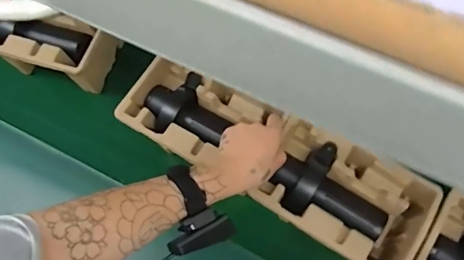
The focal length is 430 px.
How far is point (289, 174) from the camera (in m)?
0.591
